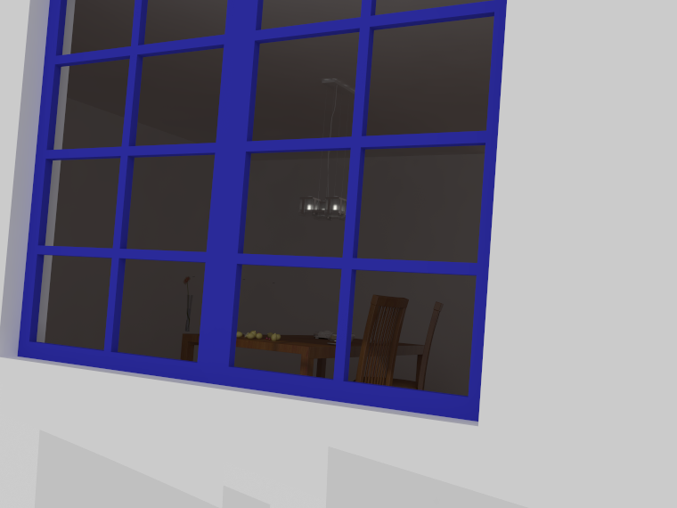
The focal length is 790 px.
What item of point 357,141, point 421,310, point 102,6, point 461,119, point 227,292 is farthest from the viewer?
point 421,310

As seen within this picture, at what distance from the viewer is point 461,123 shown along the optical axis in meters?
6.31

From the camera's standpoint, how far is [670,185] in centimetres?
173

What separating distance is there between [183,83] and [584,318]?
176 inches

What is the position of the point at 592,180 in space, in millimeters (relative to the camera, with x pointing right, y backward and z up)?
(574, -1805, 166)

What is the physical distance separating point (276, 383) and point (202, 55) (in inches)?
130

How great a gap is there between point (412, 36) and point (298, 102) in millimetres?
1749

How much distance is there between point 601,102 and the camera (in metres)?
1.81

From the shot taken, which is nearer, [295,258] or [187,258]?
[295,258]

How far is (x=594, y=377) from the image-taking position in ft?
5.77

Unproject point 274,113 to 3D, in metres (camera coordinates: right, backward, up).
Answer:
(-0.52, -6.42, 1.13)

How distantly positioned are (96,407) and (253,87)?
1101mm

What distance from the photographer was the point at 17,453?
2.58 metres

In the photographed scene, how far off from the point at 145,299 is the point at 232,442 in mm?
5282

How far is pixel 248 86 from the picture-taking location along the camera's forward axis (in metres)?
2.38

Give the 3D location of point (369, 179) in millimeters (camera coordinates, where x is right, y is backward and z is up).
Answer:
(305, -7917, 741)

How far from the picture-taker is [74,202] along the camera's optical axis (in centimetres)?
646

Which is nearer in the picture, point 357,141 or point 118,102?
point 357,141

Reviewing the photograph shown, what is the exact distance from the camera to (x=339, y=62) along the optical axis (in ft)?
16.4

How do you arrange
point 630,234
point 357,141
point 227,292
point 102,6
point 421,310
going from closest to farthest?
1. point 630,234
2. point 357,141
3. point 227,292
4. point 102,6
5. point 421,310

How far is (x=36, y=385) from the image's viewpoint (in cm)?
257

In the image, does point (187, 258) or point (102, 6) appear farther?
point (102, 6)

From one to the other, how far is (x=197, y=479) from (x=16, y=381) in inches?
31.7
